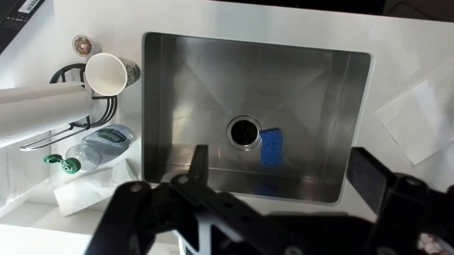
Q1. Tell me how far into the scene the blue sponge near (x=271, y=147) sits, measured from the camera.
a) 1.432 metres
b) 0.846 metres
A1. b

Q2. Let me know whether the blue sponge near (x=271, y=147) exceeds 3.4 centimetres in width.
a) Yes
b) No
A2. a

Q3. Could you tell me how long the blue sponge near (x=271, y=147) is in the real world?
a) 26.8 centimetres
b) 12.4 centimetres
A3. b

